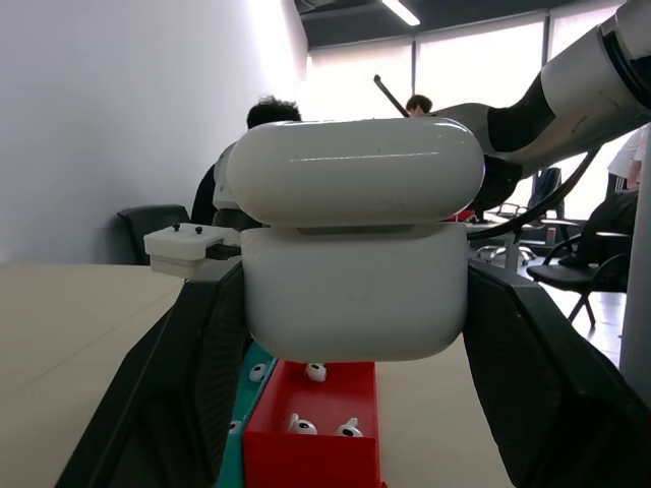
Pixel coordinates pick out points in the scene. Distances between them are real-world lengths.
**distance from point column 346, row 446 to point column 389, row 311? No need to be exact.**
0.15 meters.

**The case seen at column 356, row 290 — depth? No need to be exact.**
0.08 meters.

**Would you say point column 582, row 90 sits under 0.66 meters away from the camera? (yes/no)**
Yes.

